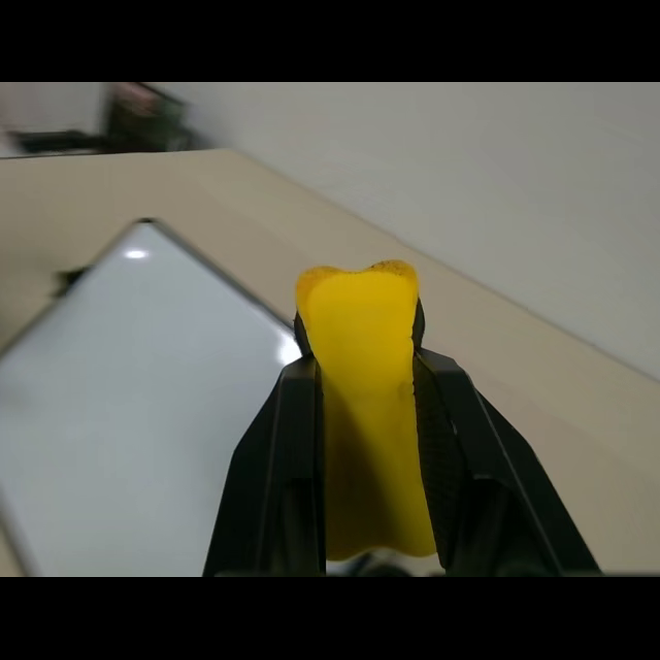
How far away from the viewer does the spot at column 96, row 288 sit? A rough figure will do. Around 298 mm.
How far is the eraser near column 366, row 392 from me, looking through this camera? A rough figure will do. Around 89 mm.
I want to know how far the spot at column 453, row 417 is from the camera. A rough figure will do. Around 68 mm.
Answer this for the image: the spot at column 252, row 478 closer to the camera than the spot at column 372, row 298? Yes.
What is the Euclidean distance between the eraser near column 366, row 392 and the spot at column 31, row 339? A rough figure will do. Around 309 mm.
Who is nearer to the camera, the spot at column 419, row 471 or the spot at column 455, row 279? The spot at column 419, row 471.
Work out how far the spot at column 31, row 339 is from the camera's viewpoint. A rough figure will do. Around 298 mm.
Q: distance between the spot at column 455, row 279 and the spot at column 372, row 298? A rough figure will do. Around 525 mm.
